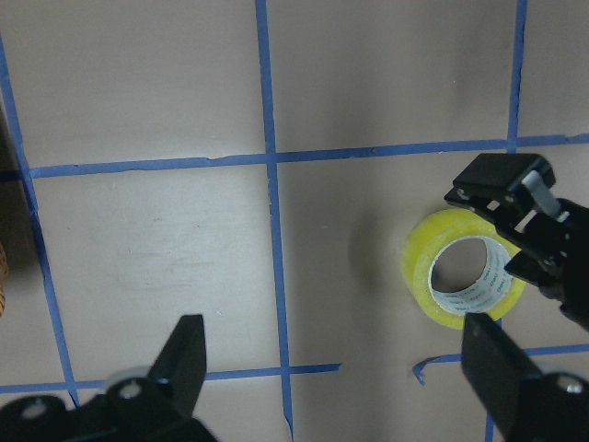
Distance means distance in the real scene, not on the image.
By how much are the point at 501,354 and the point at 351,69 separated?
0.335 meters

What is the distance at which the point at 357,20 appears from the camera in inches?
15.38

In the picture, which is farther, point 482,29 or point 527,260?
point 482,29

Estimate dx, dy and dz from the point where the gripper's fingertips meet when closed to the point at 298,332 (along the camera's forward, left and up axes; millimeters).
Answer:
(309, 15, -85)

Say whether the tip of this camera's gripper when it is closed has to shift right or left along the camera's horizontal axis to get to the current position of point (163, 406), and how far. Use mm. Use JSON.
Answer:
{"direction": "left", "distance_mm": 41}

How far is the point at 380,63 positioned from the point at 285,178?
5.48 inches

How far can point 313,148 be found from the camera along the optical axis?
41.8 cm

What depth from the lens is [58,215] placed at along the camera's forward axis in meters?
0.424

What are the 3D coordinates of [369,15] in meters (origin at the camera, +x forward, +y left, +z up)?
(0.390, -0.061, 0.185)

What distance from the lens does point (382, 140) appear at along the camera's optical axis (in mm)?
419

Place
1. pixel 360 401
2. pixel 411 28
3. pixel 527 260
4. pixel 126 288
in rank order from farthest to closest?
pixel 360 401
pixel 126 288
pixel 411 28
pixel 527 260

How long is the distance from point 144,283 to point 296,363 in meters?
0.186

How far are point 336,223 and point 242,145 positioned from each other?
0.122m

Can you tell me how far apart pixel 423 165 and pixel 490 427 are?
1.077 feet

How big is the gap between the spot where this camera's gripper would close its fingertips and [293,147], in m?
0.280

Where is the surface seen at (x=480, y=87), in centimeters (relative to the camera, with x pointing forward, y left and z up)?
(41.0, -17.1, 12.6)

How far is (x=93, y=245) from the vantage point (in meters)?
0.434

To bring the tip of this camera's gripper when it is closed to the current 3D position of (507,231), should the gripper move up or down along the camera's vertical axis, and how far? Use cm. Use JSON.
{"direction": "up", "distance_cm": 3.0}

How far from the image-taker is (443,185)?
434 millimetres

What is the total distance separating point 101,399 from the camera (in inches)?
3.82

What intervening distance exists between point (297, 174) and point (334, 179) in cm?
3.7

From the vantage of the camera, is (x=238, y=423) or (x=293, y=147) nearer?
(x=293, y=147)

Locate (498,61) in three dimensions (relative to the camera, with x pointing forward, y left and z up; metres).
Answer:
(0.405, -0.185, 0.149)

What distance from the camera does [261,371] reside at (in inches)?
18.84

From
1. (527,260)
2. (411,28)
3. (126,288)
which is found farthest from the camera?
(126,288)

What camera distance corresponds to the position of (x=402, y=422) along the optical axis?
0.503 metres

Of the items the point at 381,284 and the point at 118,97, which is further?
the point at 381,284
